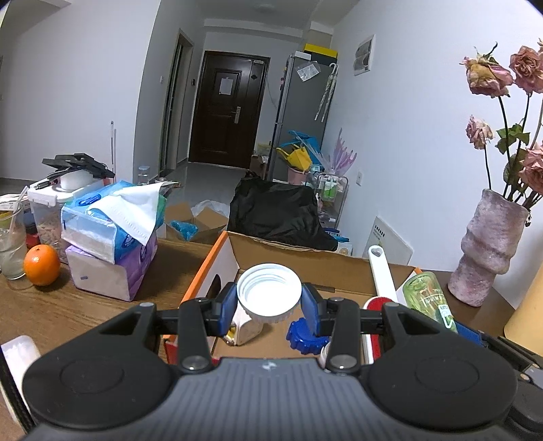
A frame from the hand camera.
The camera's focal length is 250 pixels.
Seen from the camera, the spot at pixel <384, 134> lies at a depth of 1408 mm.
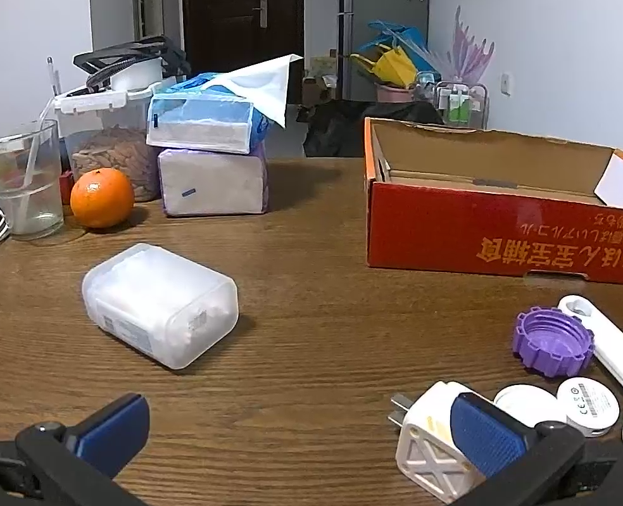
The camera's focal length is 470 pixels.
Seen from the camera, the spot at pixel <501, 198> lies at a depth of 326 mm.
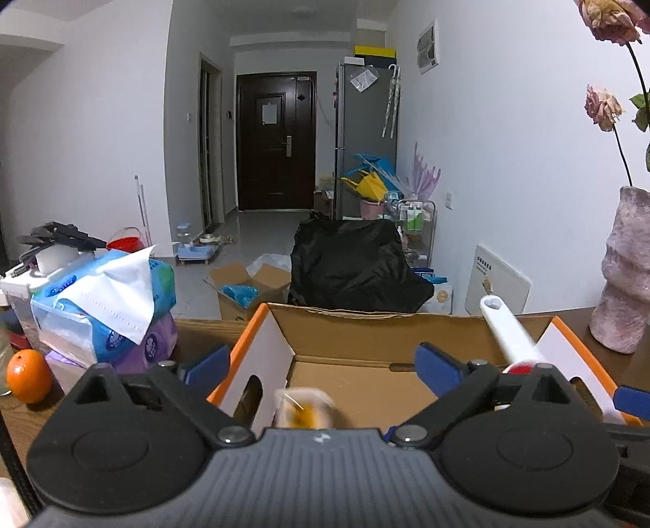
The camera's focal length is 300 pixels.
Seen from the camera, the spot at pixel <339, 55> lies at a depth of 3575 mm.
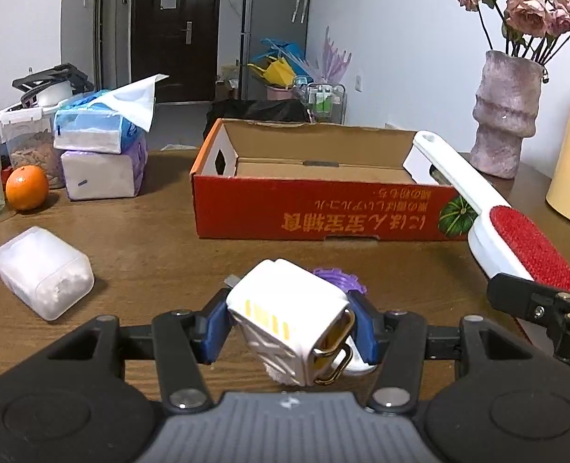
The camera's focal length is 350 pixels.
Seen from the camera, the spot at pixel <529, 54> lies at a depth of 463 mm.
